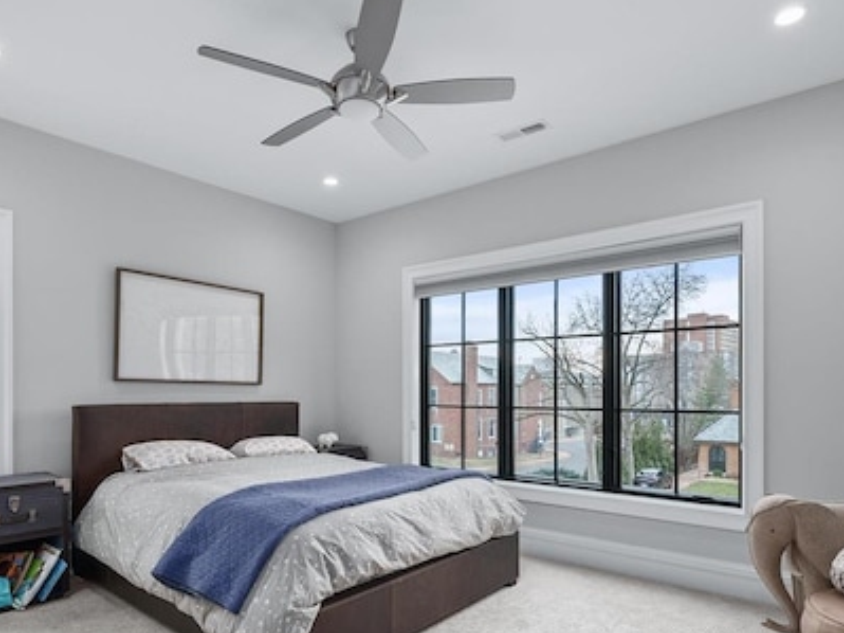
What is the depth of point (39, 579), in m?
3.099
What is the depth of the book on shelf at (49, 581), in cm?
313.3
